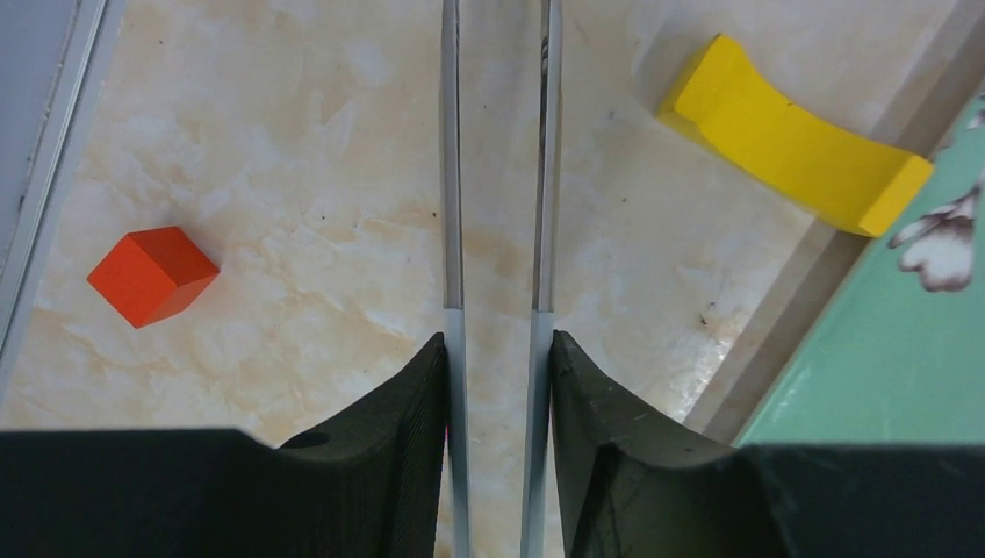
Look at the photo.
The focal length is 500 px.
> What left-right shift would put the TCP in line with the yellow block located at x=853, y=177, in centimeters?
10.8 to the right
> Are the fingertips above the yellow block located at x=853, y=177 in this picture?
no
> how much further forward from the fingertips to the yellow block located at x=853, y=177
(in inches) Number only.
1.6
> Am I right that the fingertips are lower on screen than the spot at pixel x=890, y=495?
no
